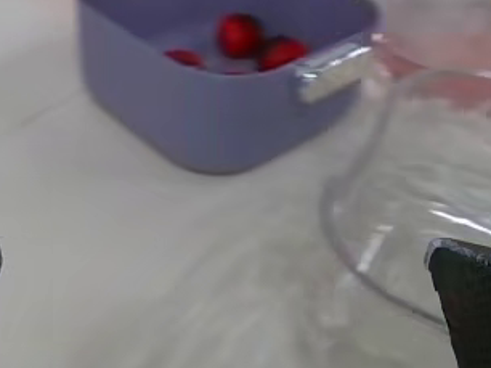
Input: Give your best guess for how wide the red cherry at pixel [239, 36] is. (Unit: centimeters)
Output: 3.0
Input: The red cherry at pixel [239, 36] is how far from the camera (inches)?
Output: 15.9
